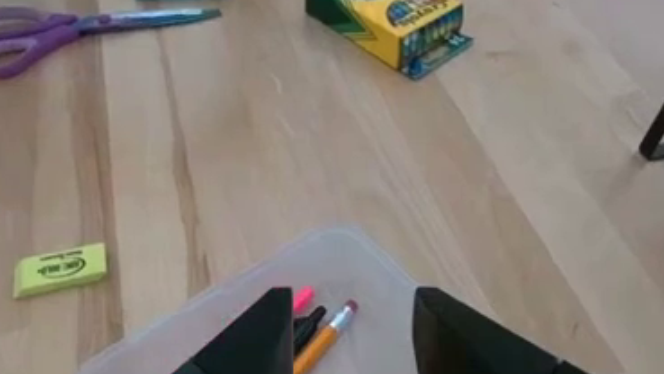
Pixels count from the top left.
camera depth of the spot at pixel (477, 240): 335mm
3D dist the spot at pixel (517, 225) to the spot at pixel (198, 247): 183mm
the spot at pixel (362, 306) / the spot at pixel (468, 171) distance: 119mm
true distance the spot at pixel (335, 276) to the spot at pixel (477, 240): 85mm
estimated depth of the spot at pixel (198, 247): 320mm
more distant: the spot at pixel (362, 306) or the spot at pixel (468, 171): The spot at pixel (468, 171)
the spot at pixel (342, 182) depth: 358mm
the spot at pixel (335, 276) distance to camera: 314mm
